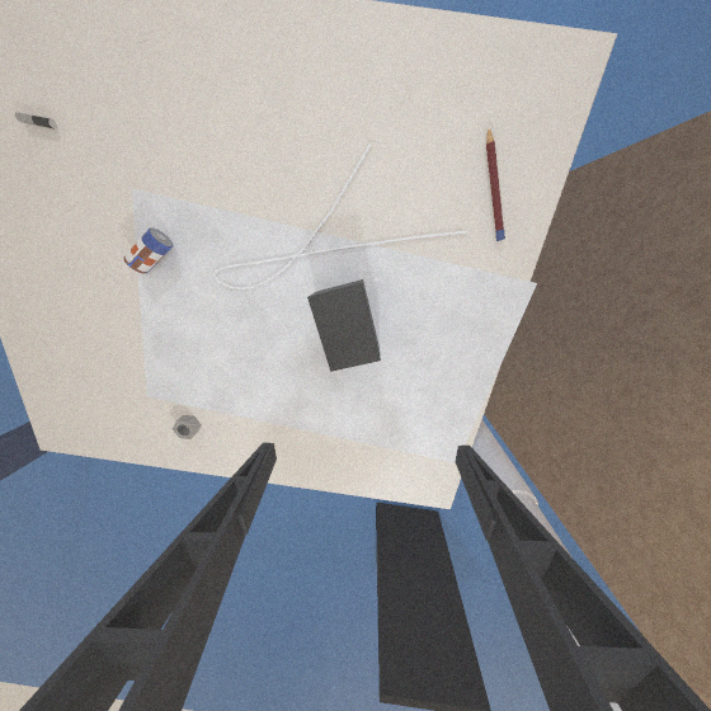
Q1. Tell me the distance between the camera and the surface at (x=394, y=192).
[A] 363 mm
[B] 238 mm
A1. A

Q2. How far is the surface at (x=268, y=528) from me, looking through this camera?
[A] 3255 mm
[B] 1757 mm
A2. B

Q3. The nut located at (x=183, y=429) is it farther from camera than the battery located at (x=147, y=250)?
[A] No
[B] Yes
A3. B

Q4. What's the range from the camera to the pencil located at (x=494, y=186)?
[A] 174 mm
[B] 345 mm
[C] 88 mm
[D] 685 mm
A4. B

Q5. For this image, determine the depth of the surface at (x=453, y=621).
[A] 1121 mm
[B] 2186 mm
A5. A

Q6. Okay, how far behind the box located at (x=345, y=325) does the surface at (x=131, y=466) sit?
[A] 1265 mm
[B] 471 mm
[C] 772 mm
[D] 287 mm
A6. A

Q7. depth from camera for the surface at (x=637, y=128)
[A] 484 mm
[B] 945 mm
A7. B

